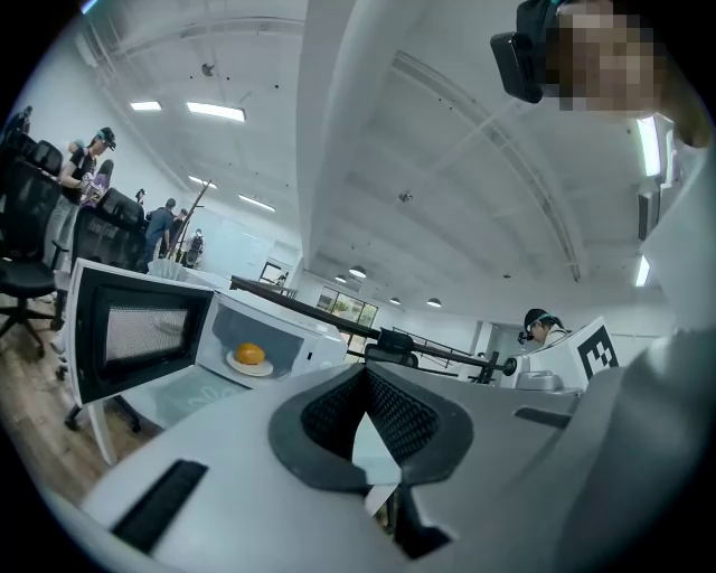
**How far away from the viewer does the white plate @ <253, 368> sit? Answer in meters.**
The camera is 0.434 m from the white plate @ <253, 368>.

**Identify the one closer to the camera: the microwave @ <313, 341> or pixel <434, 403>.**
Pixel <434, 403> is nearer the lens.

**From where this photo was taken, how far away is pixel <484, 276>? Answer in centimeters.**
That's 433.6 cm.

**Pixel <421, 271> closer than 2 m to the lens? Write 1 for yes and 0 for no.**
0

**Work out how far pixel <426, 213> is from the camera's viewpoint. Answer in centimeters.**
Depth: 323.4 cm.

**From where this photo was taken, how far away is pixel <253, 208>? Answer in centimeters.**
Close to 428.9 cm.

